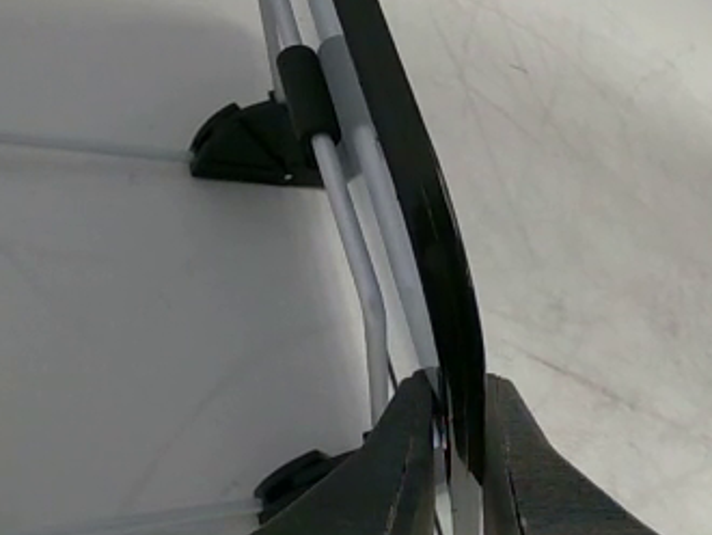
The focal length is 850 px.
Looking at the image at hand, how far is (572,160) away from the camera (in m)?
0.48

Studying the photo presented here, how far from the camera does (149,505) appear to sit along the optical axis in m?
0.27

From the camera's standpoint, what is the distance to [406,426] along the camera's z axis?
115mm

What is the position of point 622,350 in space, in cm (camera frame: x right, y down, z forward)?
(12.9, 4.0, 39.8)

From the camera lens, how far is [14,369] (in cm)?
28.1

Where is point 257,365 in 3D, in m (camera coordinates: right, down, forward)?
(-0.035, 0.036, 0.316)

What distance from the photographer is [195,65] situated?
0.40 m

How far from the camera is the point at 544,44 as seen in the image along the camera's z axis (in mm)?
549

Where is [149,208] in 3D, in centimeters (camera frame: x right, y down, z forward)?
(-7.8, -2.3, 34.0)

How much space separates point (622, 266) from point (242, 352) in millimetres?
222

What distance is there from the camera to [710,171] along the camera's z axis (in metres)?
0.54

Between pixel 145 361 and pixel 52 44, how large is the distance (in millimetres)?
153

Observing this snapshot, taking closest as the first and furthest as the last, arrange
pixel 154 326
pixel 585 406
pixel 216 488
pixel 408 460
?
pixel 408 460
pixel 216 488
pixel 154 326
pixel 585 406

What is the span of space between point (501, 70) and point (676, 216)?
137 millimetres

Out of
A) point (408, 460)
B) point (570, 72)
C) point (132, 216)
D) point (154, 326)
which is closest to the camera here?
point (408, 460)

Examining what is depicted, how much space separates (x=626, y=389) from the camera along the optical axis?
38.3cm

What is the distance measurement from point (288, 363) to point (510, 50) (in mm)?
293

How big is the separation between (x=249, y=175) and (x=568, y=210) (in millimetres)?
180

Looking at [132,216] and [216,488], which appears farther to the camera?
[132,216]

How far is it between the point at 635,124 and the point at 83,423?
39.7 cm

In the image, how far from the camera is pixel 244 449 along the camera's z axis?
29.3 cm

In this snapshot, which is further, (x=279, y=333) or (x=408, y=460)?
(x=279, y=333)

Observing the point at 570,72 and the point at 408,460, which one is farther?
the point at 570,72
